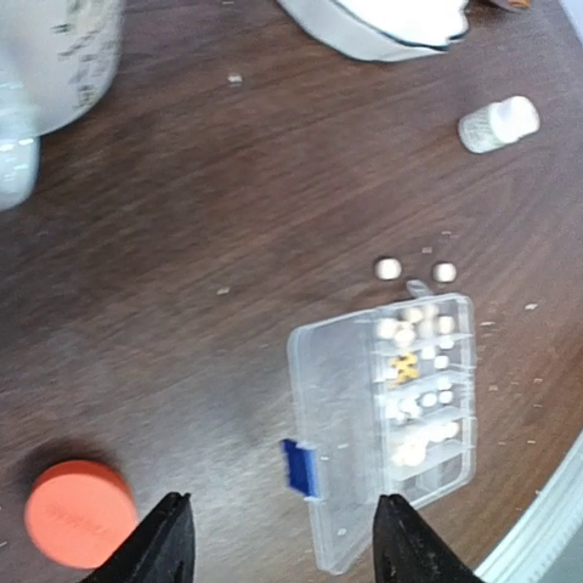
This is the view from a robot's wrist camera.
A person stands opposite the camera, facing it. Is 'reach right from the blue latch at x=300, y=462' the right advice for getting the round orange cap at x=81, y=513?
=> Yes.
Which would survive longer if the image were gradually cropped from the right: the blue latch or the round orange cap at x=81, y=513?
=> The round orange cap.
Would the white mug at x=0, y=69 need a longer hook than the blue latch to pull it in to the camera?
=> No.
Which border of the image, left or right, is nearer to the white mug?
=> Left.
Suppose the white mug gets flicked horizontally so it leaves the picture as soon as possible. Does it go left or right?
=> Left.
